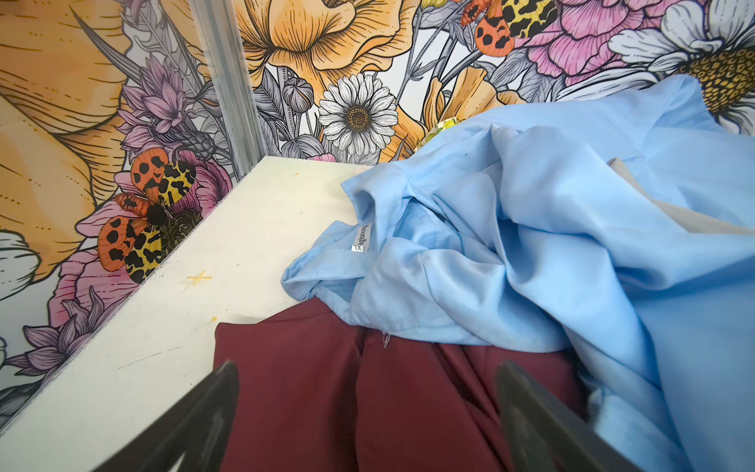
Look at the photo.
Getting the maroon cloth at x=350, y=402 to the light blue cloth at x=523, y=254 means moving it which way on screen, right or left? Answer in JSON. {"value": "right"}
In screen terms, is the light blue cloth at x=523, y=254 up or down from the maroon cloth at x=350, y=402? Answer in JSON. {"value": "up"}
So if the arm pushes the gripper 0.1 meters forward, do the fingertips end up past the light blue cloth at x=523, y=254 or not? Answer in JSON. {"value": true}
